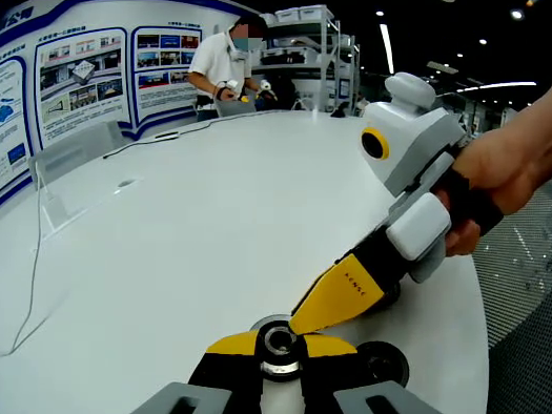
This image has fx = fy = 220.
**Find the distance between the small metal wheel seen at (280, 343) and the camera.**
It's roughly 11.5 centimetres from the lens.

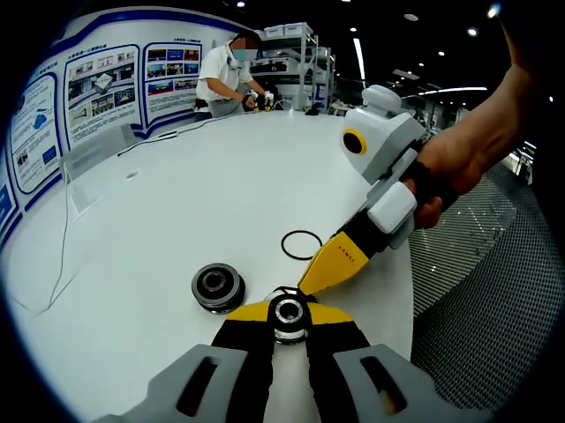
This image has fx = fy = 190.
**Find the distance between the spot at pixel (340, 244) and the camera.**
It's roughly 12.7 centimetres from the lens.

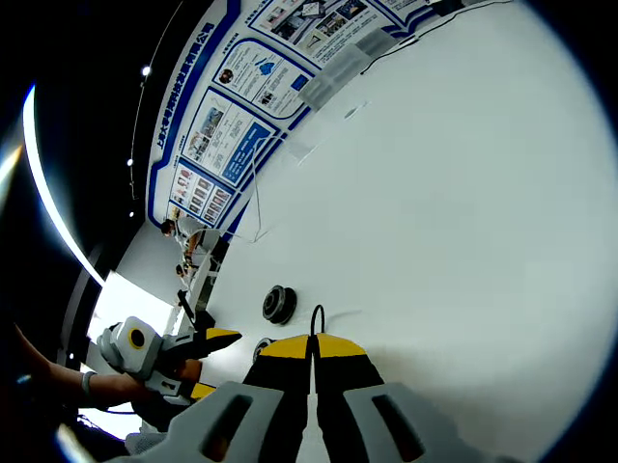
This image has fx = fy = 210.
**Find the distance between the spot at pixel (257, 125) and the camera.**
It's roughly 205.5 centimetres from the lens.

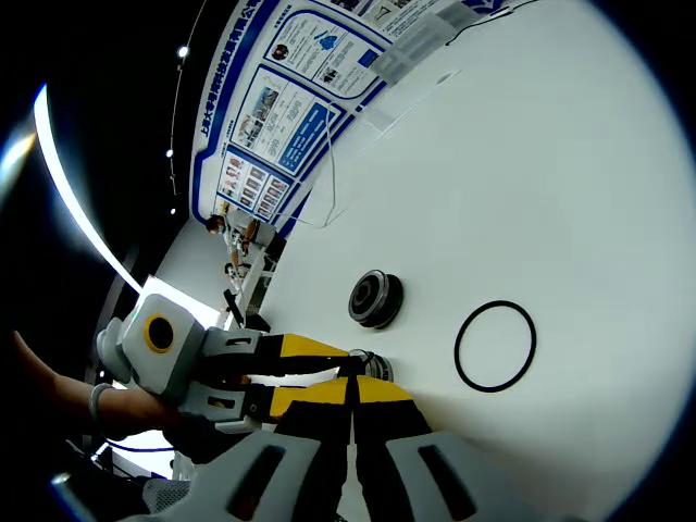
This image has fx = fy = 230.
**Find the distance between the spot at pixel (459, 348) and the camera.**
It's roughly 10.4 centimetres from the lens.

